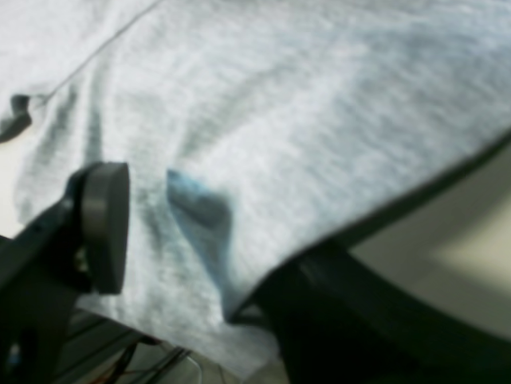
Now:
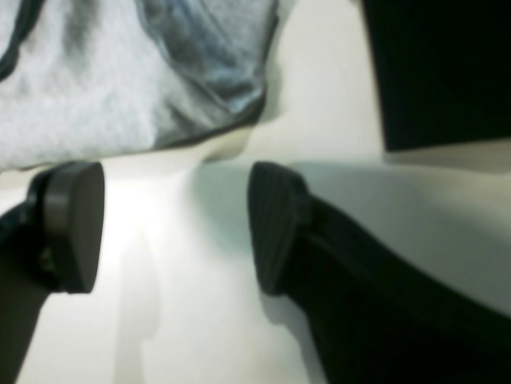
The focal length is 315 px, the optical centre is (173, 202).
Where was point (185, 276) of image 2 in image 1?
out of view
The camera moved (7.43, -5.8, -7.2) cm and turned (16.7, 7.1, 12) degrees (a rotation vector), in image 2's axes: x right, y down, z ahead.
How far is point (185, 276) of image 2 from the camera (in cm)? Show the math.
In image 1: out of view, so can't triangulate
Estimated depth: about 15.1 cm
